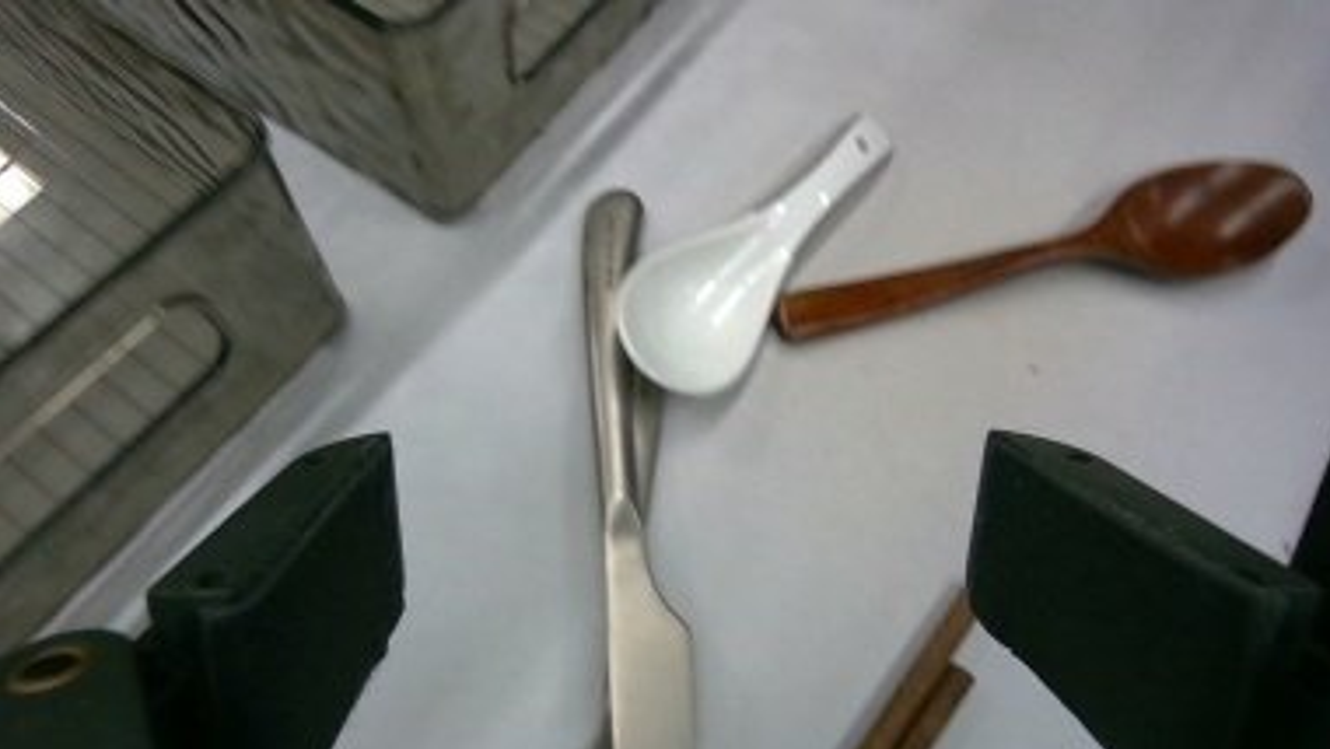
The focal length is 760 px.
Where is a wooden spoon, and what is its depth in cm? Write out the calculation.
Pixel: (1202, 218)
Edge pixels: (782, 303), (1311, 198)
Apparent size = √((1311 − 782)² + (303 − 198)²) = 539 px
True size ≈ 17.4 cm
Distance = focal length × true size / apparent size = 760 × 17.4 / 539 = 24.5 cm
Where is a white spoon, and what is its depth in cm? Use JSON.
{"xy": [701, 288], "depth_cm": 22.3}
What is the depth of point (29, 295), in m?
0.22
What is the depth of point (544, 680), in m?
0.20
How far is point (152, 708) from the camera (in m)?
0.06
